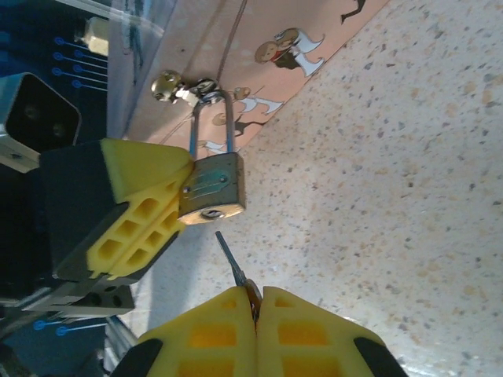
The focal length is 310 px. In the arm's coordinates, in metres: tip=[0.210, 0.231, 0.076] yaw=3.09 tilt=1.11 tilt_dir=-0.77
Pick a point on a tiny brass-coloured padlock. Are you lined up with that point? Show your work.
Tiny brass-coloured padlock: at (216, 187)
Where the gripper would land if lowered vertically: (390, 288)
Error right in the image ≈ -0.032 m
Error up in the image ≈ 0.042 m
Image right, in the arm's axes = (cos(yaw), sin(yaw)) = (cos(3.09), sin(3.09)) = (-0.999, 0.052)
Image up, in the arm's axes = (-sin(yaw), cos(yaw)) = (-0.052, -0.999)
Move = error right × image right + error up × image up = -0.032 × (-0.999, 0.052) + 0.042 × (-0.052, -0.999) = (0.030, -0.044) m
Goal = tip + move = (0.210, 0.231) + (0.030, -0.044) = (0.240, 0.187) m
Distance to move = √(0.030² + (-0.044)²) = 0.053 m
Lined up (within 0.02 m)? 0.053 ≥ 0.02, so no
